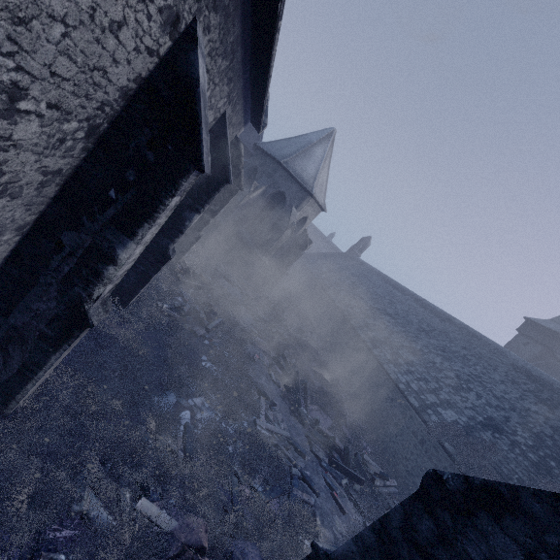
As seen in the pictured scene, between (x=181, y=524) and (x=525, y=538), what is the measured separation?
15.8 feet

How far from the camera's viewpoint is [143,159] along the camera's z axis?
374 cm

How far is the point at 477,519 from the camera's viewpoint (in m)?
3.09

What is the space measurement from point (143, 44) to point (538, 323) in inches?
1562

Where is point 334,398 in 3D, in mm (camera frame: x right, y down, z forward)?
(2566, 5562, 14327)

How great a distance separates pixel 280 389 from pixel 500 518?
1010 centimetres

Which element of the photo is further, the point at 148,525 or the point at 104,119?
the point at 148,525

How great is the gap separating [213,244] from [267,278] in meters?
5.05

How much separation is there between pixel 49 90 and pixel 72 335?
2965mm

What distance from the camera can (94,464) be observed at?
4.79m

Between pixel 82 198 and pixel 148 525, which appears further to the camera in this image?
pixel 148 525

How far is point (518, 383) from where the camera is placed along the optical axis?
54.5 feet

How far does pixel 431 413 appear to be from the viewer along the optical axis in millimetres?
14488

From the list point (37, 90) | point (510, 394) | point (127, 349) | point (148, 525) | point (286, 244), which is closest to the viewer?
point (37, 90)

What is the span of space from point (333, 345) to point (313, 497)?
16.8m

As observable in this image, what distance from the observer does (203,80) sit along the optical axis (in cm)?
385

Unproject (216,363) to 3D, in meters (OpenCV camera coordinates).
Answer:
(-1.99, 2.67, 9.91)

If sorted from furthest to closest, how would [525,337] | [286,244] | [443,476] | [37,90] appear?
[525,337] > [286,244] > [443,476] > [37,90]

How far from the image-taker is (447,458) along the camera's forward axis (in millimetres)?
12374

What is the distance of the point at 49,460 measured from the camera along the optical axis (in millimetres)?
4573

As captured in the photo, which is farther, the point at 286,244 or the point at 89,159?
the point at 286,244

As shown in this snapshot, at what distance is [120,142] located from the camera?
367 centimetres

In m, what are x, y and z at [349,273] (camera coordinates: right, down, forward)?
(9.07, -0.83, 39.75)
